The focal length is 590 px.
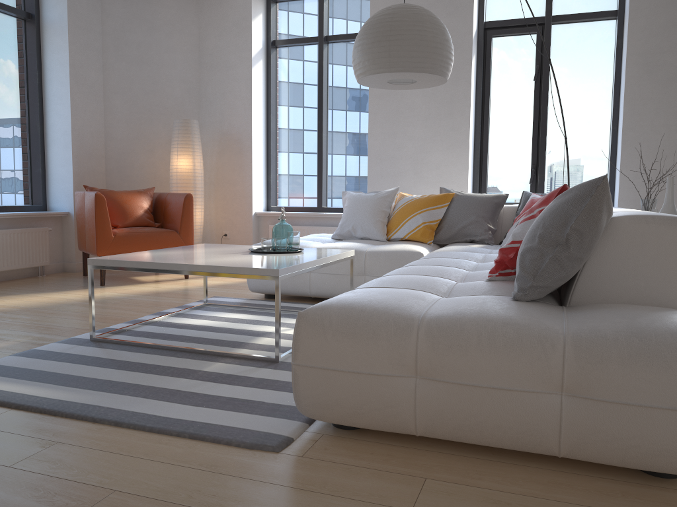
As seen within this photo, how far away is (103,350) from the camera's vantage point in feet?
9.43

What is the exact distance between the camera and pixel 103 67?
6.03 metres

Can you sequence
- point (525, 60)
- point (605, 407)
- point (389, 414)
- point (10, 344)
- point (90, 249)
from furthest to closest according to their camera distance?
point (525, 60) → point (90, 249) → point (10, 344) → point (389, 414) → point (605, 407)

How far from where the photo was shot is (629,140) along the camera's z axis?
507cm

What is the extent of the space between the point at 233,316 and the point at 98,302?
119cm

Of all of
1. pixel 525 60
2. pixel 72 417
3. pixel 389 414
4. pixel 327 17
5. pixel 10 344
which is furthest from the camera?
pixel 327 17

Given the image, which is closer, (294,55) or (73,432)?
(73,432)

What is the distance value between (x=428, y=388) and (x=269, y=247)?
1.81 metres

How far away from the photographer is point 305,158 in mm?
6607

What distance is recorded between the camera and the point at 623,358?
1563 mm

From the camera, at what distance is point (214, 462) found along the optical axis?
67.2 inches

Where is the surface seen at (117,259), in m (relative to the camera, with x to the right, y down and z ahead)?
(-1.12, 0.03, 2.97)

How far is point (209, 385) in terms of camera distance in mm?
2364

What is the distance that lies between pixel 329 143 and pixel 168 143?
1.75 meters

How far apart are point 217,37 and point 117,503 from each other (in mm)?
5739

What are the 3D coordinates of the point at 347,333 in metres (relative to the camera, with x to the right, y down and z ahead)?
(0.03, 0.25, 1.82)

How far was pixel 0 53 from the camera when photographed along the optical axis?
17.9ft

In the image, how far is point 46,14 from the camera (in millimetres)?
5654

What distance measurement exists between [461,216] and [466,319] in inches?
110

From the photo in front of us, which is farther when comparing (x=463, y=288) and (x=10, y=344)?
(x=10, y=344)

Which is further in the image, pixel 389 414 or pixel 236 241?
pixel 236 241

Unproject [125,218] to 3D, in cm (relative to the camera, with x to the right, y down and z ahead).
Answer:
(-192, -32, 528)

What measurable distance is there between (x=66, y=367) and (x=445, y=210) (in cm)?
296
